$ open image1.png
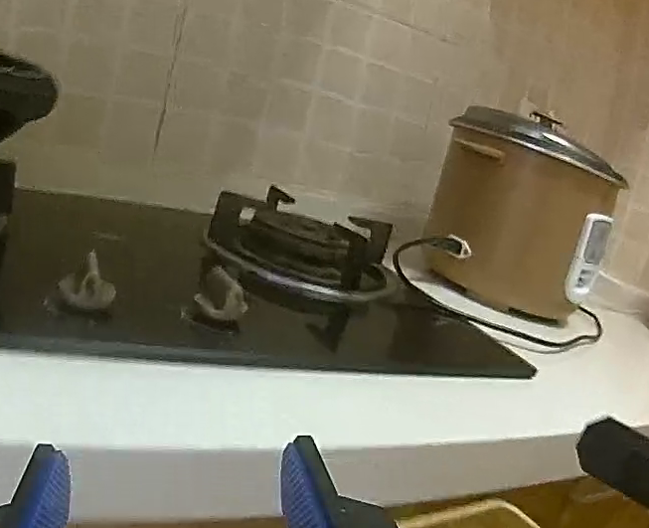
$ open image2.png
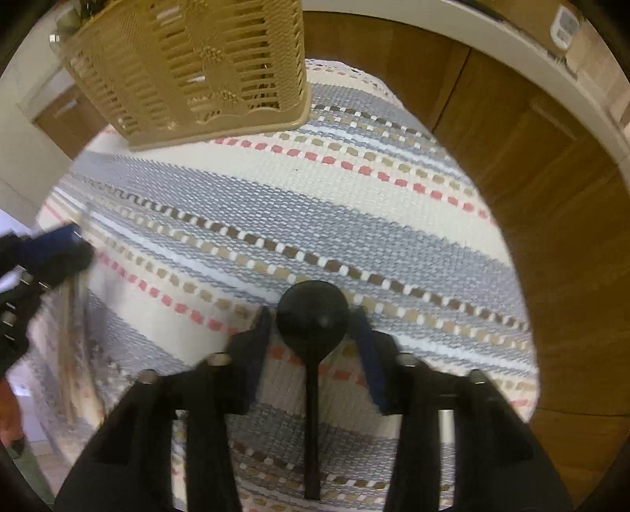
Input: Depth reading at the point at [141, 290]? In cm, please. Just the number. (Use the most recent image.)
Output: 14.0
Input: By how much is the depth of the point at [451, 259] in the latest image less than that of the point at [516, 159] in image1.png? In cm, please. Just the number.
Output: 61.7
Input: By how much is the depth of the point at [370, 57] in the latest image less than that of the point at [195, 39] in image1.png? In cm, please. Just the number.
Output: 56.8
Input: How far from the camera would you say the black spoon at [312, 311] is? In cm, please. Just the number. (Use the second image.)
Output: 11.4
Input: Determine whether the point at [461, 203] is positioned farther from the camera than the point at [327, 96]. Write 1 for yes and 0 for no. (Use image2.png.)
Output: 0
